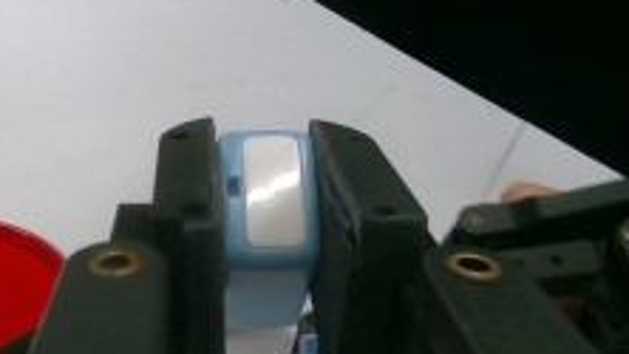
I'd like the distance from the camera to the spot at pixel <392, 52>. About 50.9 cm
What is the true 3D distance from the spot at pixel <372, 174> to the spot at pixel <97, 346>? About 5.2 cm
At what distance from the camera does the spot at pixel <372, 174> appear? About 9.9 cm
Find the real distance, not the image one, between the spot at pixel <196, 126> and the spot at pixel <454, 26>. About 69.7 cm
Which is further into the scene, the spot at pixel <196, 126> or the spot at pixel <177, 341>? The spot at pixel <196, 126>
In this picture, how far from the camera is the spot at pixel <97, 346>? About 6.1 cm
